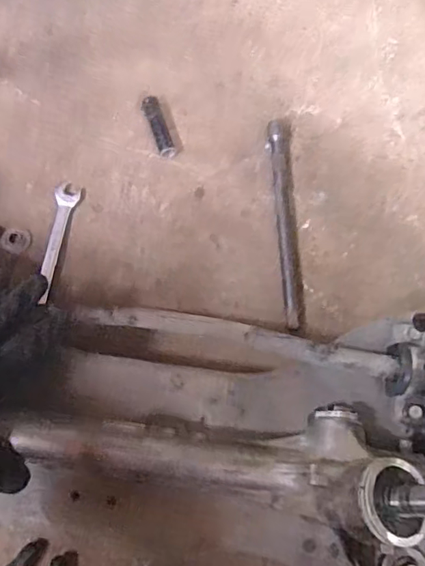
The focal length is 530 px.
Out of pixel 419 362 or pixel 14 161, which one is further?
pixel 14 161

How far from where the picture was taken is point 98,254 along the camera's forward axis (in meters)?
0.580

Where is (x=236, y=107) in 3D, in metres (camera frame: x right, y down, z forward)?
(0.030, -0.216, 0.641)

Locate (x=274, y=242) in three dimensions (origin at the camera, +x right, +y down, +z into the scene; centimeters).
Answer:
(6.9, -4.6, 59.3)

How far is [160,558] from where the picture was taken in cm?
49.8

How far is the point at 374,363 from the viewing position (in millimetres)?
461

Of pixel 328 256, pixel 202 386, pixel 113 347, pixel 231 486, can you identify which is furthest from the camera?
pixel 328 256

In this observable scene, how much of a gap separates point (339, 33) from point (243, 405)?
502 millimetres

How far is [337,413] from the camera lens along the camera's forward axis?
1.452 feet

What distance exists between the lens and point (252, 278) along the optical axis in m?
0.586

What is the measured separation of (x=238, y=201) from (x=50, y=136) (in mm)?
237

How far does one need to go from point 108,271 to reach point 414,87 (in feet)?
1.463

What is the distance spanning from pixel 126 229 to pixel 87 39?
267 mm

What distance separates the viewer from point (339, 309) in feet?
1.912

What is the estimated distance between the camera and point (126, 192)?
1.988 ft

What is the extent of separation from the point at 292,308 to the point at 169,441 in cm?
20.4

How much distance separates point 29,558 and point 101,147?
1.412 ft

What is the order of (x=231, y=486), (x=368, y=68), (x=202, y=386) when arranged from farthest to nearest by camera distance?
(x=368, y=68)
(x=202, y=386)
(x=231, y=486)

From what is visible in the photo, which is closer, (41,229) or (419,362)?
(419,362)

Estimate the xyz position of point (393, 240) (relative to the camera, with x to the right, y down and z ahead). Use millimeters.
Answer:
(207, -49, 611)

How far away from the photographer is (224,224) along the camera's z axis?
60.0 cm

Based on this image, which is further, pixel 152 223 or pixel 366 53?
pixel 366 53

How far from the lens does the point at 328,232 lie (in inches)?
23.67
